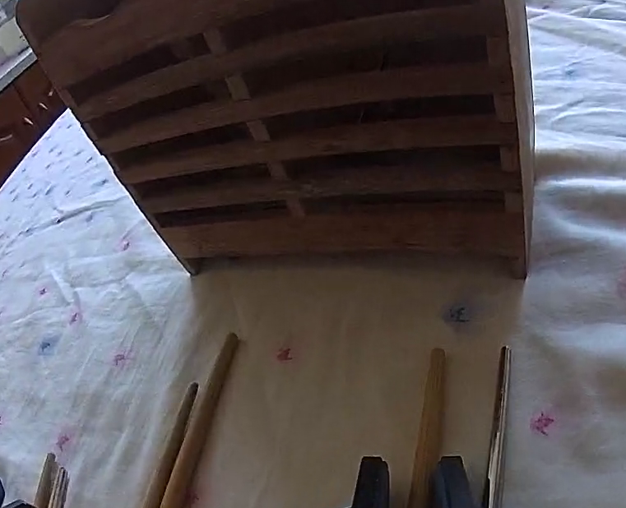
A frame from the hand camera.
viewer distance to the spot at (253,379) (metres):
0.160
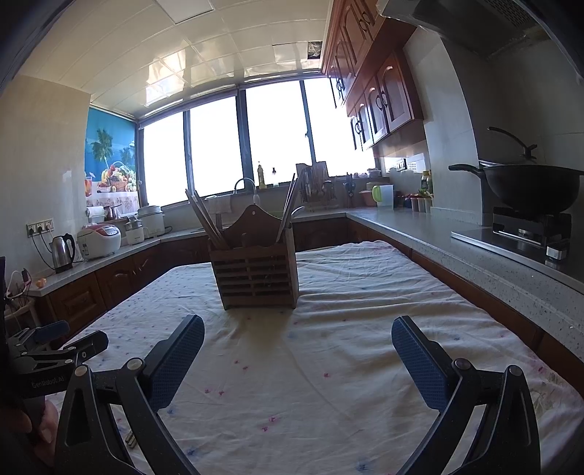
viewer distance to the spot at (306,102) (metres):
1.942
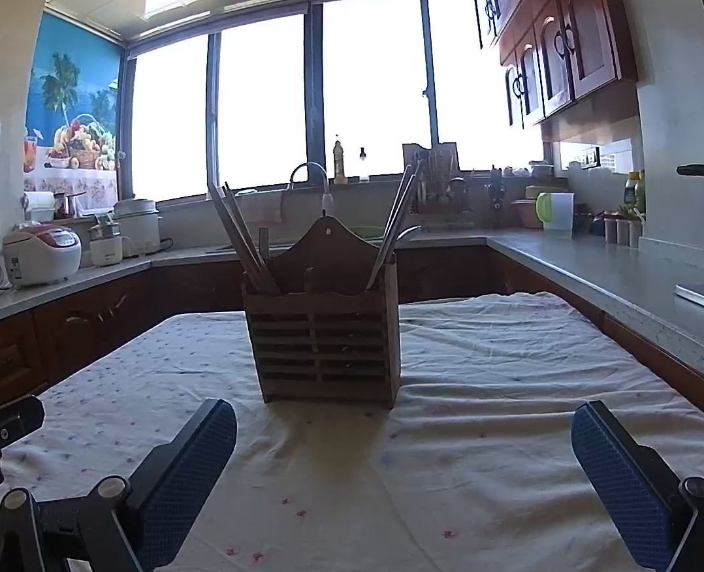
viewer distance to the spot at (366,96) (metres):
2.084
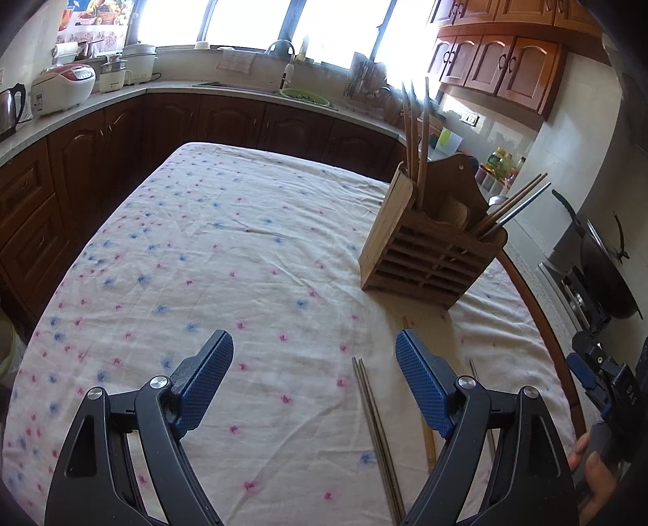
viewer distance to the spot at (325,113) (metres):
1.087
